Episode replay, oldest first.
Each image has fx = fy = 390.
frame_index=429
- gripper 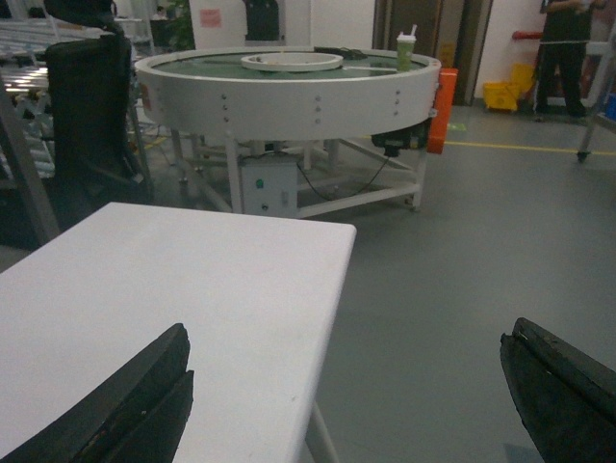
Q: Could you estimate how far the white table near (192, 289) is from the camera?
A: The white table near (192, 289) sits about 53.8 cm away.
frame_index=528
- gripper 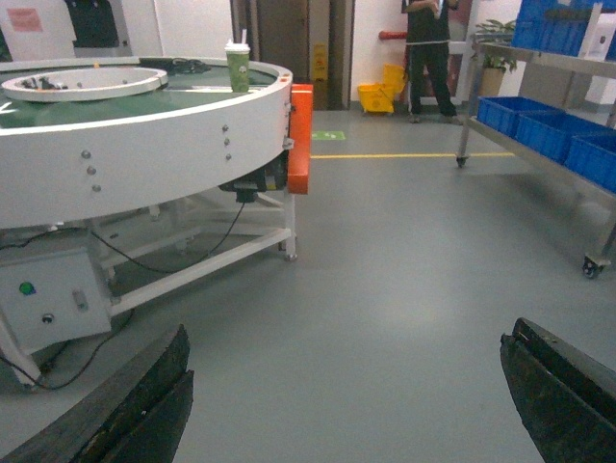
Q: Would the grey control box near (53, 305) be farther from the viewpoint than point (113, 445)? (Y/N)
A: Y
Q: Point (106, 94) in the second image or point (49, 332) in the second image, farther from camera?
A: Point (106, 94) in the second image is deeper.
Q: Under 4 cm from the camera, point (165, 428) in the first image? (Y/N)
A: N
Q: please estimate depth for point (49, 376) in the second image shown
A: Approximately 134.1 cm.
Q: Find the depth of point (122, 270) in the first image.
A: The depth is 57.8 cm.
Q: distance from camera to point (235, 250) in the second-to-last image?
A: Somewhere near 62.5 cm.
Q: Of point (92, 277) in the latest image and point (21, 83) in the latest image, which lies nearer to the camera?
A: Point (92, 277) in the latest image is closer to the camera.
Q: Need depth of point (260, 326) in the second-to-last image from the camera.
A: The depth is 47.1 cm.
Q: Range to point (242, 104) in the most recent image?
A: 120.7 cm from the camera.
